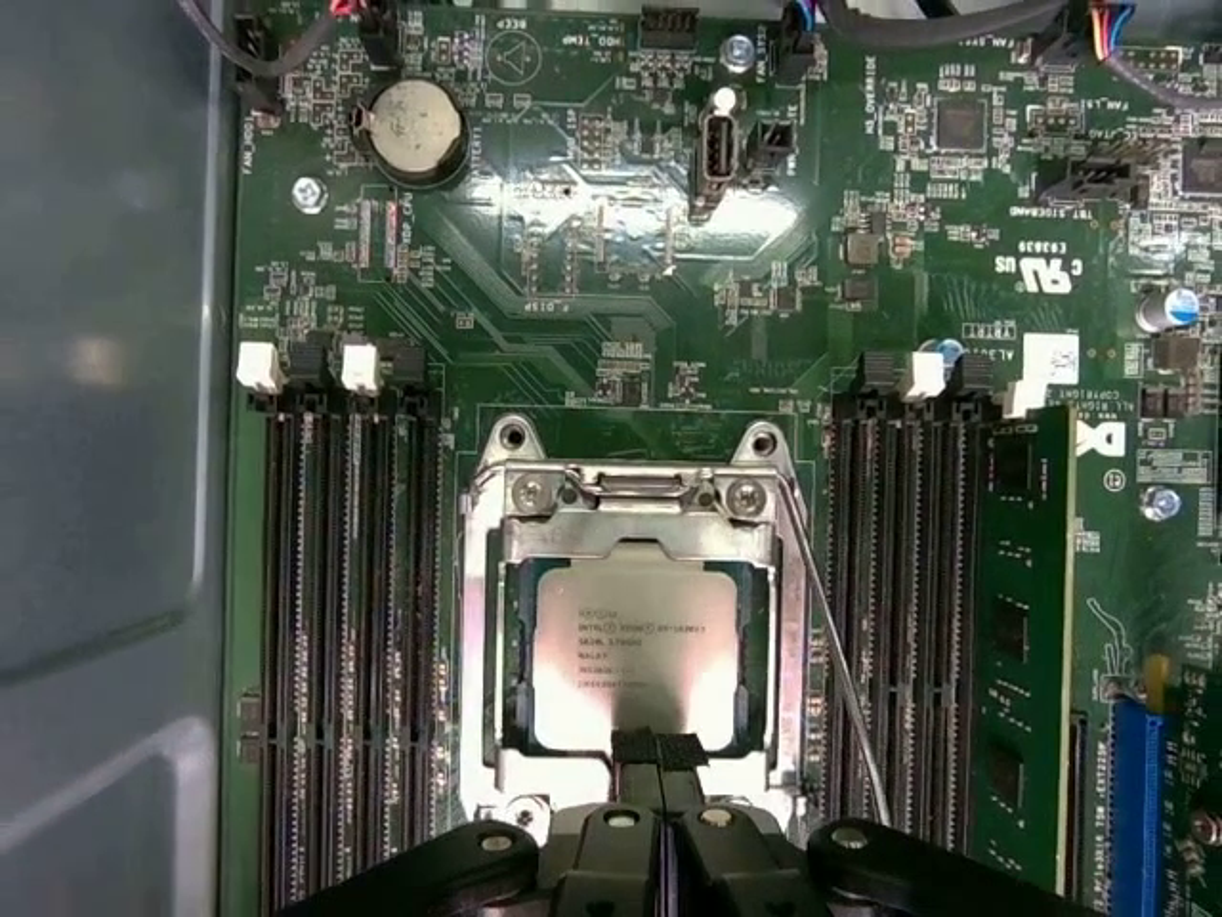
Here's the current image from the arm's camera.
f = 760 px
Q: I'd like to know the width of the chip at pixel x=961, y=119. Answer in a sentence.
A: A gripper closing on the chip at pixel x=961, y=119 needs an opening of about 12 mm.
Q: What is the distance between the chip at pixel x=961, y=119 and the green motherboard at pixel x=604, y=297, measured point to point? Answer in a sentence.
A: Taking depth into account, the chip at pixel x=961, y=119 and the green motherboard at pixel x=604, y=297 are 92 mm apart.
